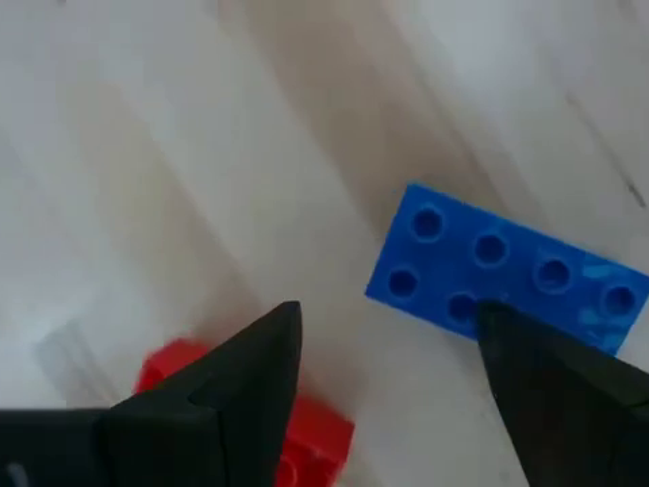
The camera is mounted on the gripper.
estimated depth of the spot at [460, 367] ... 13 cm.
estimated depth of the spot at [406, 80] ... 12 cm.
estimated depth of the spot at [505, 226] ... 10 cm.
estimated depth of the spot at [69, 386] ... 16 cm.
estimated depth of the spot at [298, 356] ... 10 cm.
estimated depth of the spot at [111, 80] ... 14 cm.
